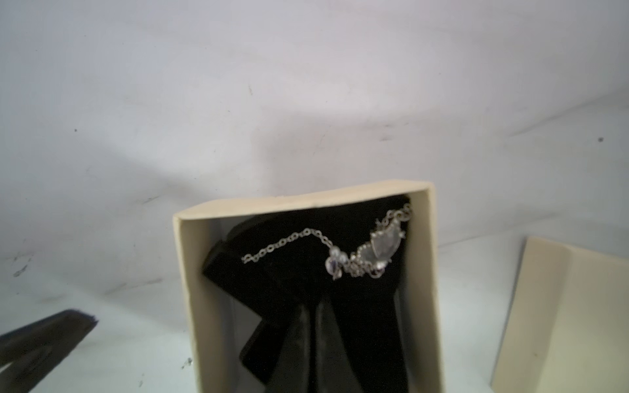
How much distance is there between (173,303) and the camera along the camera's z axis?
0.147 meters

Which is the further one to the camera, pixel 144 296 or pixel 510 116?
pixel 144 296

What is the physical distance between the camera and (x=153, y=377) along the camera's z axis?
149 millimetres

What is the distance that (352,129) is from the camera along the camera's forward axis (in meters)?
0.137

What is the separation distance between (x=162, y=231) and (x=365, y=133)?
146 millimetres

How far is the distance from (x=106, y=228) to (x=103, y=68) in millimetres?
104

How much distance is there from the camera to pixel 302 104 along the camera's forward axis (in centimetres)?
14.0

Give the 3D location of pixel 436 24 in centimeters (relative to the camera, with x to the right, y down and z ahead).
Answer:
(7.8, -9.3, 13.3)

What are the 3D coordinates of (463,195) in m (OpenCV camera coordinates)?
(0.093, 0.004, 0.131)

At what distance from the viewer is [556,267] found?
113mm

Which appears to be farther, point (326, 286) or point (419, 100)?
point (419, 100)

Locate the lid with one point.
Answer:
[562,322]

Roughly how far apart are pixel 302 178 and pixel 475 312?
128mm

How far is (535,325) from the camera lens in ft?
0.387

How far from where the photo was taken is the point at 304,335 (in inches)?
2.84

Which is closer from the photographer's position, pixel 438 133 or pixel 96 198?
pixel 438 133

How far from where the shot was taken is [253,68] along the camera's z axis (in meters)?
0.143

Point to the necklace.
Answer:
[331,255]

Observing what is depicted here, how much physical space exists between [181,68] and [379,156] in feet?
0.463
